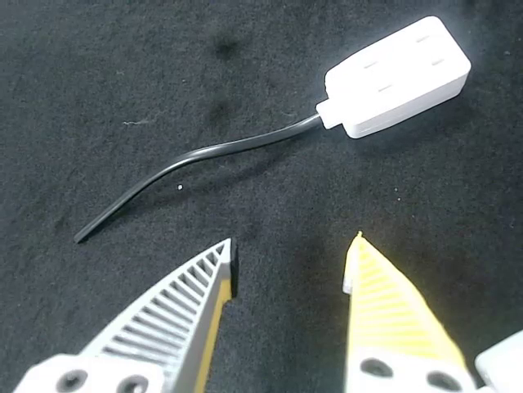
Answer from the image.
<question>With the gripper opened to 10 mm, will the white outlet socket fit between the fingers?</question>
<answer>no</answer>
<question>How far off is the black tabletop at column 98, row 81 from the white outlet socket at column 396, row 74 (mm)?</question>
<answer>157 mm</answer>
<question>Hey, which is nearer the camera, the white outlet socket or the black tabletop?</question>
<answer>the white outlet socket</answer>
